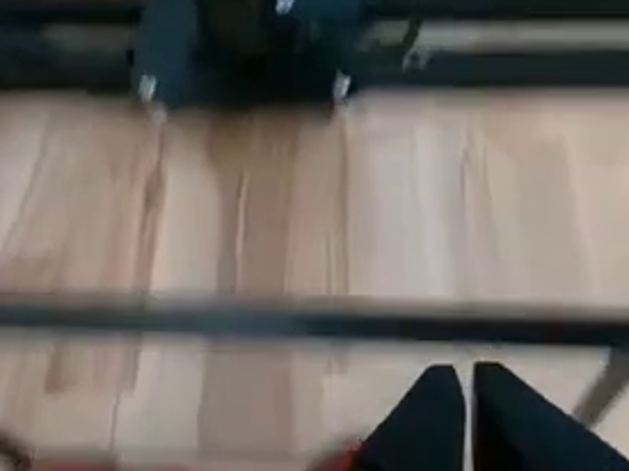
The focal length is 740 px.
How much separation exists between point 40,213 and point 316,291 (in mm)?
157

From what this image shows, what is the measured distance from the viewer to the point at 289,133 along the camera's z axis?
42.8 centimetres

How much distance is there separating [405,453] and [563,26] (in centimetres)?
43.7

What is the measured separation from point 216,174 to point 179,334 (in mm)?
253

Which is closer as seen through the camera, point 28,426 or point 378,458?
point 378,458

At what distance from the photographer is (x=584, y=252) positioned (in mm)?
372

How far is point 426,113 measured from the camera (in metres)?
0.428

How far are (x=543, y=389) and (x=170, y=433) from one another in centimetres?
17.4

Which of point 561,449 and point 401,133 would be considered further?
point 401,133

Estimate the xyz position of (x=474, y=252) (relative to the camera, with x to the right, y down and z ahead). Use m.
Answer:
(0.083, 0.009, 0.378)

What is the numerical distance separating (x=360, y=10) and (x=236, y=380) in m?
0.230

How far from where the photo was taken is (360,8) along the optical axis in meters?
0.446

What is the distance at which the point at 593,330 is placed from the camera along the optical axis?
162mm

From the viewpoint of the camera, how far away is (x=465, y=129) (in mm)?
420

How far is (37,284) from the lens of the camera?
0.392m

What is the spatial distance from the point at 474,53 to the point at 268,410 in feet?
0.802

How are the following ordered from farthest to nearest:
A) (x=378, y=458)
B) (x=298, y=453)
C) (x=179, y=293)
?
(x=179, y=293)
(x=298, y=453)
(x=378, y=458)

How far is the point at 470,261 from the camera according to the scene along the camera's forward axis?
0.376 meters

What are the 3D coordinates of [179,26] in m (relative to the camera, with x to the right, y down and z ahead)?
(-0.075, -0.119, 0.440)

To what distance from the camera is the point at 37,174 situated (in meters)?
0.428

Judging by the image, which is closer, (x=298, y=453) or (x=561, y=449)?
(x=561, y=449)

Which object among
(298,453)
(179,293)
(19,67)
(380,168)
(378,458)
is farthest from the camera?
(19,67)

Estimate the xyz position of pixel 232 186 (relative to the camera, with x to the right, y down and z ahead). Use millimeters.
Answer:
(-43, -26, 413)
